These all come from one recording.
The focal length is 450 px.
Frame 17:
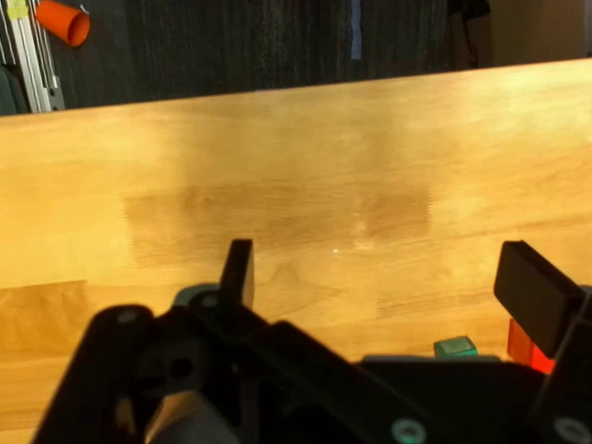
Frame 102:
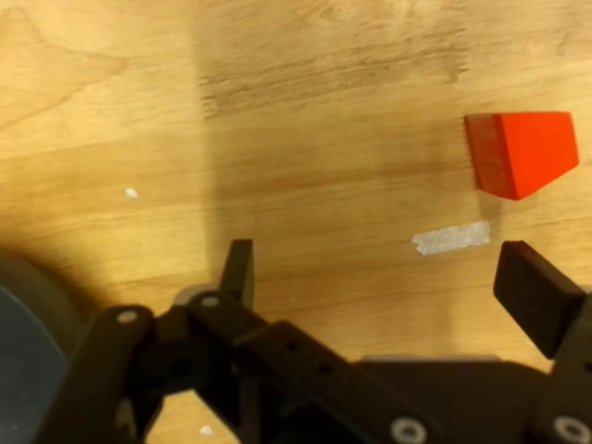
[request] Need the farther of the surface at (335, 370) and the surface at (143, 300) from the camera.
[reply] the surface at (143, 300)
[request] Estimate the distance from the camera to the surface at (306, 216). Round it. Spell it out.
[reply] twenty-four centimetres
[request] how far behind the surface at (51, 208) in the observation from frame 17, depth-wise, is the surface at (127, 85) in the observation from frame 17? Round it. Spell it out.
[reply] eighty centimetres
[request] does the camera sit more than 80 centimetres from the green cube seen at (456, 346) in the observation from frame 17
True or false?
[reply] false
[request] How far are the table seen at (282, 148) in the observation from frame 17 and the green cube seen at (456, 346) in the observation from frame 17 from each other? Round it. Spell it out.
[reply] twenty-six centimetres
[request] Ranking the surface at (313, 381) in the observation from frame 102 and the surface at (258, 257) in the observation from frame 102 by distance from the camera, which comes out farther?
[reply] the surface at (258, 257) in the observation from frame 102
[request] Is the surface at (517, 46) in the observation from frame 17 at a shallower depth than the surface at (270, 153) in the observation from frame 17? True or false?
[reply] false
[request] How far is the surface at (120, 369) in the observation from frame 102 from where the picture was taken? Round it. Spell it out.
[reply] nine centimetres
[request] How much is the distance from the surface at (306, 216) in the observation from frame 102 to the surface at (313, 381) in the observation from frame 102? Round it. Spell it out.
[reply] seventeen centimetres
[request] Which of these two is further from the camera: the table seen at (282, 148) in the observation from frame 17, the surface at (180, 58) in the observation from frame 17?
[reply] the surface at (180, 58) in the observation from frame 17
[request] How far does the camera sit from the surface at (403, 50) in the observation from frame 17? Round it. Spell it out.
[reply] one hundred twenty-three centimetres
